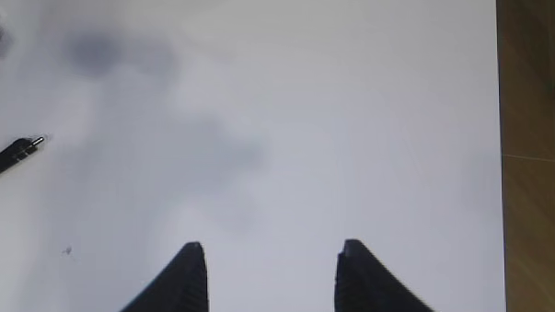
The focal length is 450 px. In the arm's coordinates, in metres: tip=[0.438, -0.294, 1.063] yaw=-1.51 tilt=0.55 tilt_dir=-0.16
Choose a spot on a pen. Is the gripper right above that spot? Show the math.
Pen: at (21, 148)
Going straight down, the gripper lands at: (221, 223)
Offset right in the image: about -0.163 m
Offset up in the image: about 0.063 m
Image right, in the arm's axes = (cos(yaw), sin(yaw)) = (cos(-1.51), sin(-1.51)) = (0.061, -0.998)
Image up, in the arm's axes = (-sin(yaw), cos(yaw)) = (0.998, 0.061)
Move = offset right * image right + offset up * image up = -0.163 * (0.061, -0.998) + 0.063 * (0.998, 0.061) = (0.053, 0.167) m
Goal = tip + move = (0.438, -0.294) + (0.053, 0.167) = (0.491, -0.127) m
Distance to move = sqrt(0.053^2 + 0.167^2) = 0.175 m
Lined up (within 0.02 m)? 0.175 >= 0.02, so no
